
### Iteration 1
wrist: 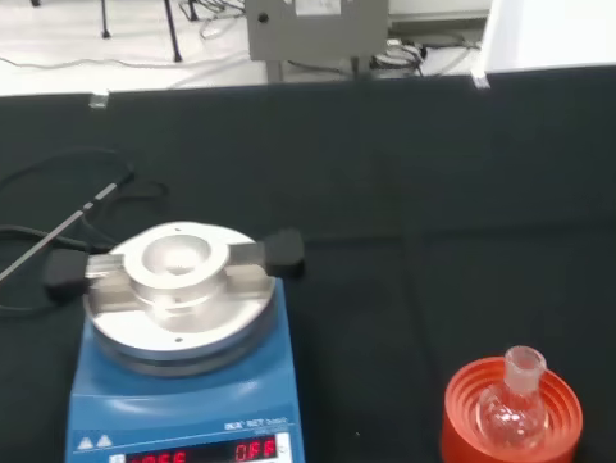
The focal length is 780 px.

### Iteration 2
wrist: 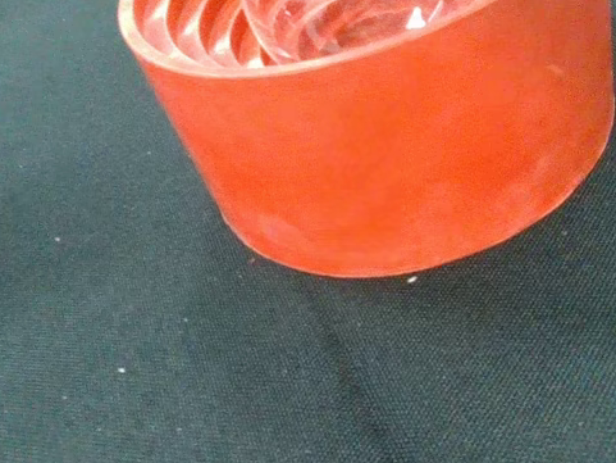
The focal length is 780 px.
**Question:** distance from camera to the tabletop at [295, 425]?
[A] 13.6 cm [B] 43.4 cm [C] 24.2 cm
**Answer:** A

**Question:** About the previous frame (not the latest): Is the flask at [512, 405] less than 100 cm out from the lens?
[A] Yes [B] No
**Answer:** A

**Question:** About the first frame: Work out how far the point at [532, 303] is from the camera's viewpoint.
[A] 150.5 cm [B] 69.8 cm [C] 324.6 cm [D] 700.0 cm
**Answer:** B

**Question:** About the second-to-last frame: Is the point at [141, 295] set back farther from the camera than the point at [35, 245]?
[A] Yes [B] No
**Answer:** B

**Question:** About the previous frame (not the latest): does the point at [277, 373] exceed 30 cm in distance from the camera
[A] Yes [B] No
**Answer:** A

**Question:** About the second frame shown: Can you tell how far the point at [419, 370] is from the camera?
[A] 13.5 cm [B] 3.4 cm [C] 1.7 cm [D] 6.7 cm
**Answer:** A

